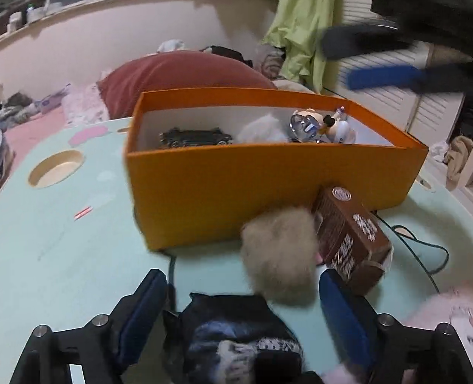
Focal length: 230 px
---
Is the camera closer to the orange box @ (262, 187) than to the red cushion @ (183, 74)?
yes
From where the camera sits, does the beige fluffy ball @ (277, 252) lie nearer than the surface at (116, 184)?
yes
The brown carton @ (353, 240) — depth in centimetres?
11.5
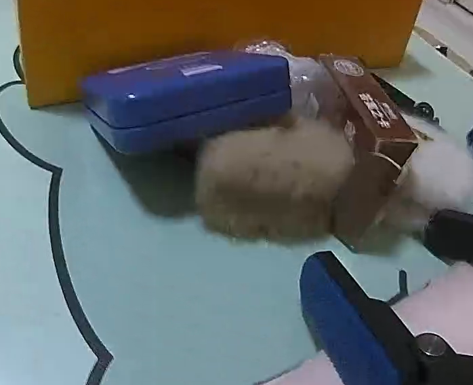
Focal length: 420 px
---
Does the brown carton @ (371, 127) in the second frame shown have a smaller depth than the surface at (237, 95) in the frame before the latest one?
yes
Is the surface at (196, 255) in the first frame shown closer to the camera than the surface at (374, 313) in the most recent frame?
no
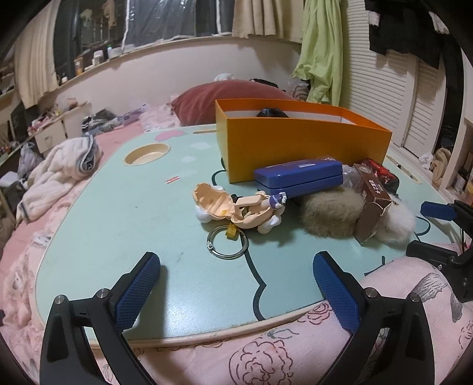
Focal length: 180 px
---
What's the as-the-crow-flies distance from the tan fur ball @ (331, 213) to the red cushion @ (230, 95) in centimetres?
35.5
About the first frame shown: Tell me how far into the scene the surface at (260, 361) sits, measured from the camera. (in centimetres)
6.6
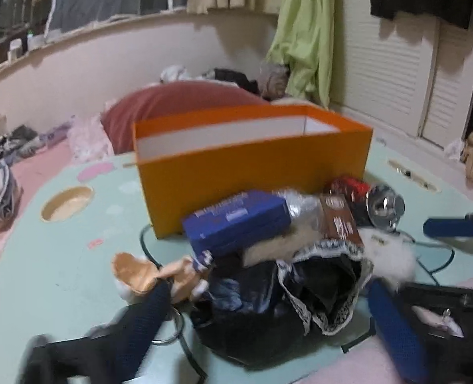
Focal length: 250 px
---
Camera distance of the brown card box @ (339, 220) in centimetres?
14.3
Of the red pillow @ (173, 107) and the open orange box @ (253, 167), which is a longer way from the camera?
red pillow
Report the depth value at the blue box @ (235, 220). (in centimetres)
14.6
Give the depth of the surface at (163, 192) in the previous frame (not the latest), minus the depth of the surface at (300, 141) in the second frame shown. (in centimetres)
5.1
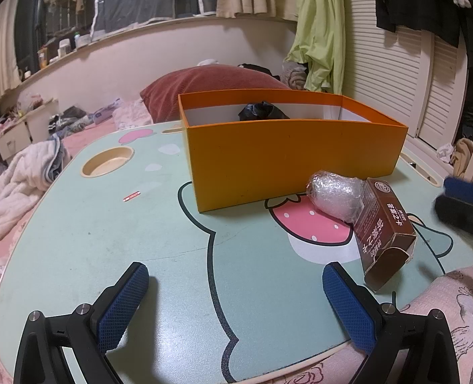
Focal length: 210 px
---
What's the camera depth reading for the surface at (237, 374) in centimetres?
7.0
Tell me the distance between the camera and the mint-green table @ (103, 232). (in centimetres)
14.7
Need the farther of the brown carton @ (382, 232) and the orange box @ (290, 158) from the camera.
orange box
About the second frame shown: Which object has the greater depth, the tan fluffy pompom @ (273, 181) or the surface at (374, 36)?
surface at (374, 36)
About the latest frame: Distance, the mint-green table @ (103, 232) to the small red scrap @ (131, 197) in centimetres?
4.9
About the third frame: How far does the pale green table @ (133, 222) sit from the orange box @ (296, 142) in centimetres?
17.8
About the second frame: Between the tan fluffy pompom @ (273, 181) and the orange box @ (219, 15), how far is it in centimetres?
9.0
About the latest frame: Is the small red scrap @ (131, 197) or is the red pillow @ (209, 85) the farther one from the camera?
red pillow
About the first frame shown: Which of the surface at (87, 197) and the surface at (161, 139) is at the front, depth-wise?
surface at (87, 197)
